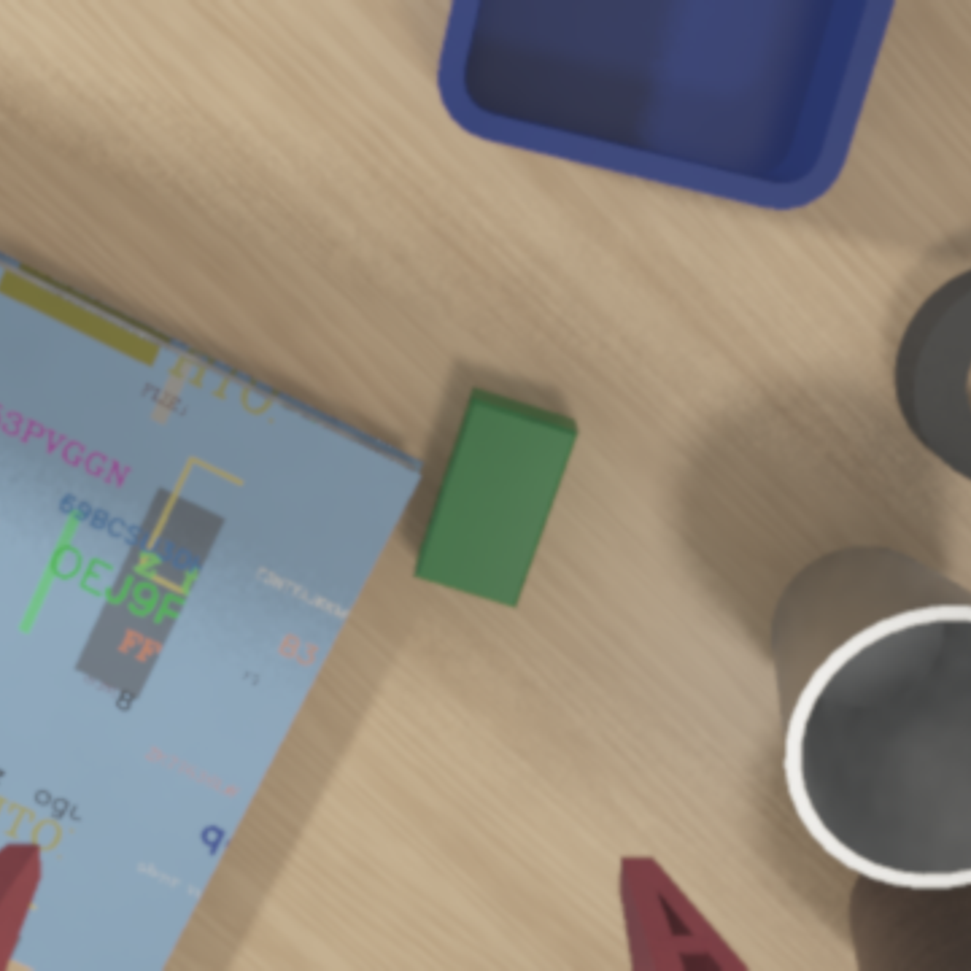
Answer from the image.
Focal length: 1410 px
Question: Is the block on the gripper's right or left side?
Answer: Right.

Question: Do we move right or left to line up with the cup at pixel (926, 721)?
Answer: Right.

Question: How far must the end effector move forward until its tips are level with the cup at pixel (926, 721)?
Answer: 22.9 centimetres.

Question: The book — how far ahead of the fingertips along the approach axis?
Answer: 24.2 centimetres.

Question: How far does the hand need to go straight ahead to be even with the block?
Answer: 23.6 centimetres.

